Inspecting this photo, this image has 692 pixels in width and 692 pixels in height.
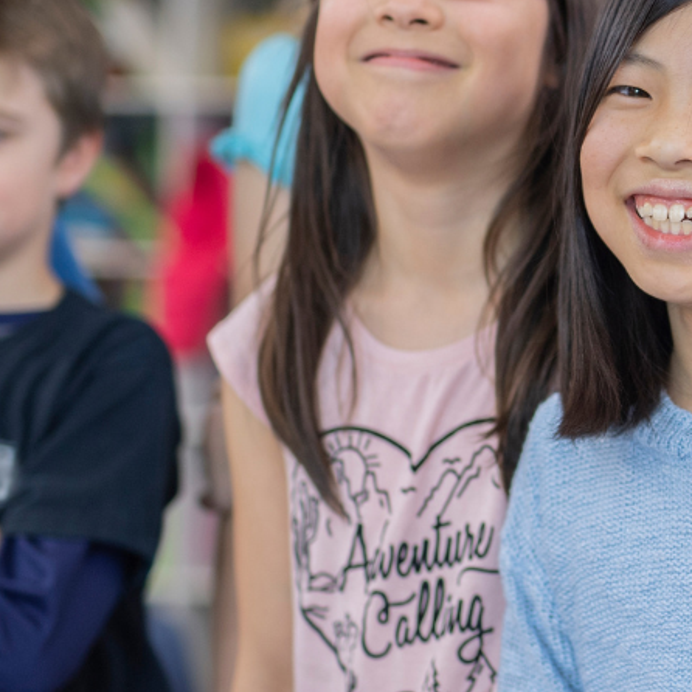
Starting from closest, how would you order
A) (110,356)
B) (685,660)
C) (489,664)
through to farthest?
(685,660) → (489,664) → (110,356)

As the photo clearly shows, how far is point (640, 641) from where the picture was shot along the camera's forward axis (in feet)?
3.39

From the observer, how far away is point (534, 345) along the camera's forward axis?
4.06 feet

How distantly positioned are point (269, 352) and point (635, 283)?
1.19ft

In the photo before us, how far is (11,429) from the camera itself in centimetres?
143

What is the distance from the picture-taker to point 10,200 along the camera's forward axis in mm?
1492

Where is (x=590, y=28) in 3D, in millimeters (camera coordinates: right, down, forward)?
(192, -249, 1289)

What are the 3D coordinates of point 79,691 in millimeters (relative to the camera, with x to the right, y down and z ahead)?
(-233, 302, 1437)

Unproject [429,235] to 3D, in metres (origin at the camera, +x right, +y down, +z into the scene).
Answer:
(0.07, -0.09, 1.32)

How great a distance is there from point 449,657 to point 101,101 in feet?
2.31

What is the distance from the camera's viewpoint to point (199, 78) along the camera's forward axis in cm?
420

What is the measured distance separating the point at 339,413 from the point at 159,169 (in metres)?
3.02

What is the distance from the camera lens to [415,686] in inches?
49.2

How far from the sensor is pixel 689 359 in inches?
42.9

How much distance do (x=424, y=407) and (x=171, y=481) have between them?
0.97ft

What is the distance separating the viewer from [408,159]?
126cm

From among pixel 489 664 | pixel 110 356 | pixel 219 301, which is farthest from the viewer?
pixel 219 301

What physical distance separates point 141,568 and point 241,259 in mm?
408

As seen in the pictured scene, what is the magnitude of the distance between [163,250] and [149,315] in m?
0.17

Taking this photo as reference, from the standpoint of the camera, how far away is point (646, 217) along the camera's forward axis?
3.35 feet

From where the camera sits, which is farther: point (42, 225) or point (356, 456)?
point (42, 225)

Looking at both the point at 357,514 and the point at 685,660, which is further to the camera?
the point at 357,514

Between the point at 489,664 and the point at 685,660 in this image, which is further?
the point at 489,664
